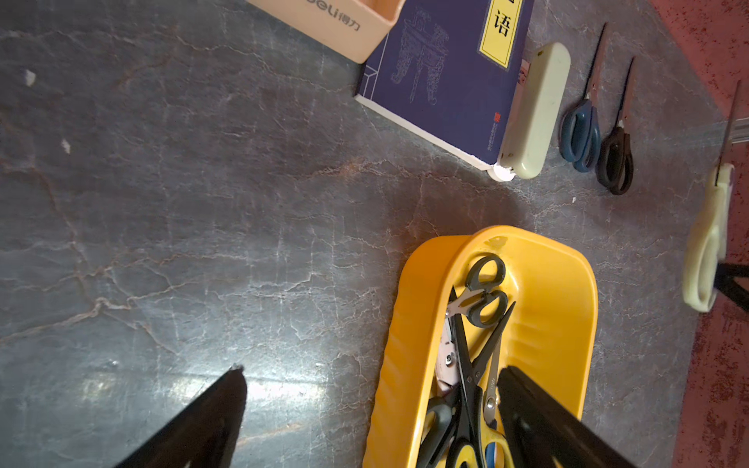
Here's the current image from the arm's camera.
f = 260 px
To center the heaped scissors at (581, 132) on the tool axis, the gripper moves 0.229 meters right and 0.050 meters up.
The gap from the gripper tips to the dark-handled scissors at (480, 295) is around 0.170 meters.
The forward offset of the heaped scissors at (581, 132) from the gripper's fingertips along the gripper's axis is 0.240 meters.
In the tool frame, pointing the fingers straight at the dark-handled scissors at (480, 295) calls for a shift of 0.097 meters right and 0.065 meters down.
